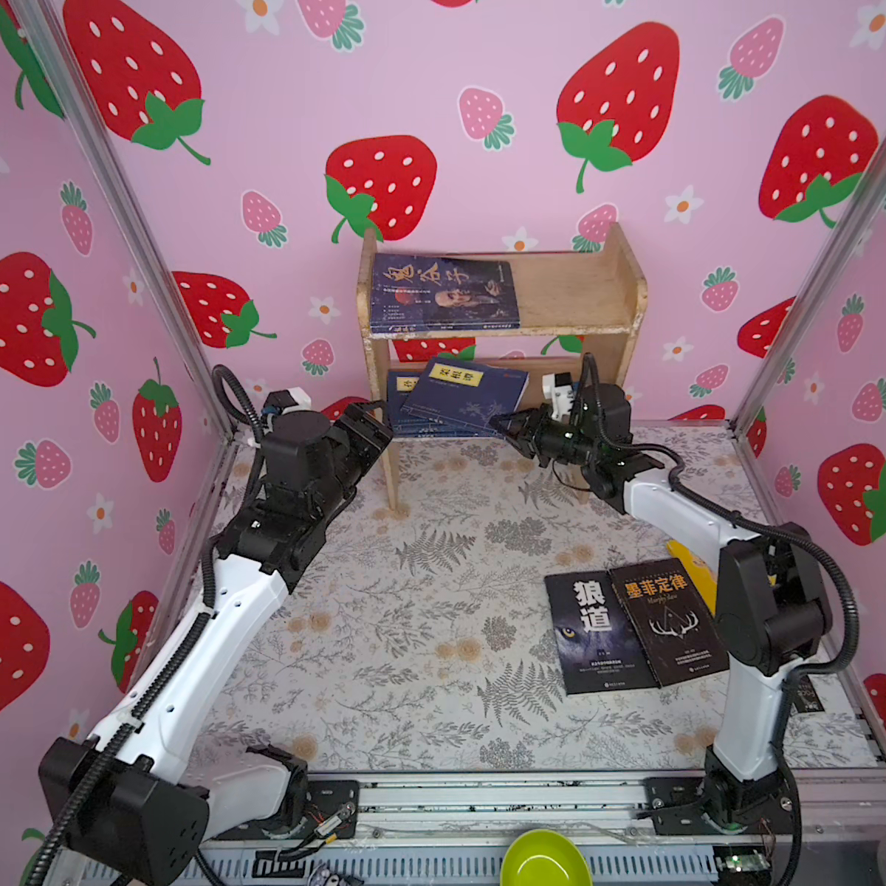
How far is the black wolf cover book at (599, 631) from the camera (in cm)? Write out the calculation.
Edges: (587, 571), (611, 691)
Physical span: about 20.6 cm
Span in pixels = sqrt((611 - 587)^2 + (691 - 571)^2) = 122 px
Focal length: about 540 px
Depth = focal length * physical span / span in pixels = 540 * 20.6 / 122 = 91.2 cm
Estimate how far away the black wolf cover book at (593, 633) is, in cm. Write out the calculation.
Edges: (555, 641), (631, 625)
Physical span: about 13.4 cm
Span in pixels = sqrt((631 - 555)^2 + (641 - 625)^2) = 78 px
Depth = focal length * physical span / span in pixels = 540 * 13.4 / 78 = 92.8 cm
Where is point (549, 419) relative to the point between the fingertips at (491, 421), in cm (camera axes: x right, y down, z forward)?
8.6, 0.1, -5.5
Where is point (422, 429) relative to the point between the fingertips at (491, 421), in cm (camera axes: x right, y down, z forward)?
-11.4, 1.0, 2.5
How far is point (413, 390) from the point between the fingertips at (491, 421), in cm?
15.7
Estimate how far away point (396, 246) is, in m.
0.944
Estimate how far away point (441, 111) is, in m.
0.805
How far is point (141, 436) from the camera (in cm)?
95.2
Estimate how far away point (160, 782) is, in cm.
38.1
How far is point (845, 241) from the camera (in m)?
0.921
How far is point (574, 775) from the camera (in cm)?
79.4
